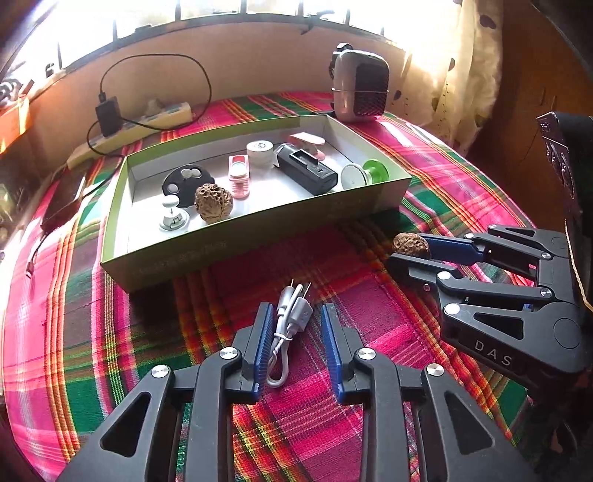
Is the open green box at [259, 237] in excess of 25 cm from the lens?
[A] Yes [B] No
[B]
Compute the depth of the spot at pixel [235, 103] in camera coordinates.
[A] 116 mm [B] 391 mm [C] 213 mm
[B]
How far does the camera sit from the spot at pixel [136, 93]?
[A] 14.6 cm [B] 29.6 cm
[B]
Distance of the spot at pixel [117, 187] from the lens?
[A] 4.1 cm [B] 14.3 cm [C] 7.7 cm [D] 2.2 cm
[B]
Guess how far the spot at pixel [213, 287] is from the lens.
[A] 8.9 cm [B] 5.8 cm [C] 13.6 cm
[C]
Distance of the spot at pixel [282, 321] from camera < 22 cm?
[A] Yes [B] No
[A]
